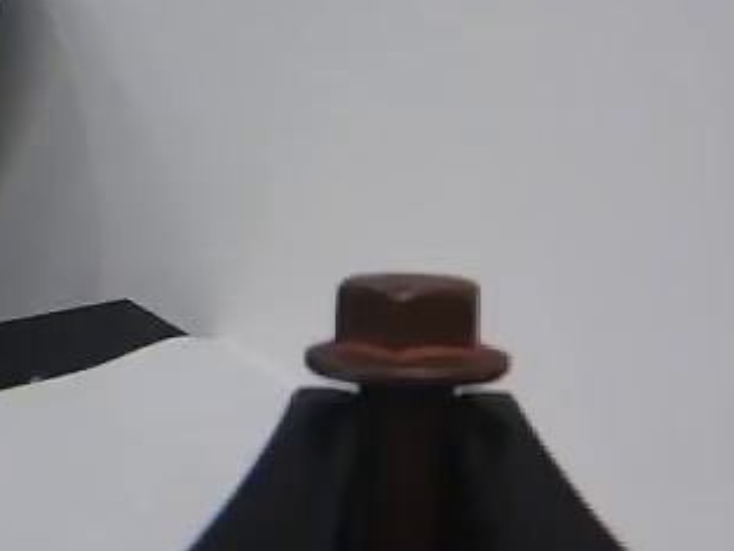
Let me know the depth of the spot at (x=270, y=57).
The range from the camera to the spot at (x=270, y=57) is 749 mm.

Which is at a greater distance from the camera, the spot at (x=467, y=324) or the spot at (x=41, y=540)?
Of the spot at (x=467, y=324) and the spot at (x=41, y=540), the one sitting further away is the spot at (x=41, y=540).

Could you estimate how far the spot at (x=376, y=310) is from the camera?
Looking through the camera, the spot at (x=376, y=310) is about 110 mm away.

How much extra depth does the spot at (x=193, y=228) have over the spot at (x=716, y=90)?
The depth gap between the spot at (x=716, y=90) and the farther spot at (x=193, y=228) is 219 mm.

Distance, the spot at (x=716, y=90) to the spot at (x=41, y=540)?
The direct distance between the spot at (x=716, y=90) and the spot at (x=41, y=540) works out to 393 mm.

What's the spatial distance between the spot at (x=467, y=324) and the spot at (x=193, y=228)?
From the spot at (x=467, y=324) to the spot at (x=193, y=228) it is 710 mm.

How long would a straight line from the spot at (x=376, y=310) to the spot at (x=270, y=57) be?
The straight-line distance between the spot at (x=376, y=310) and the spot at (x=270, y=57) is 659 mm.

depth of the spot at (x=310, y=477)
Looking through the camera, the spot at (x=310, y=477) is about 98 mm away.

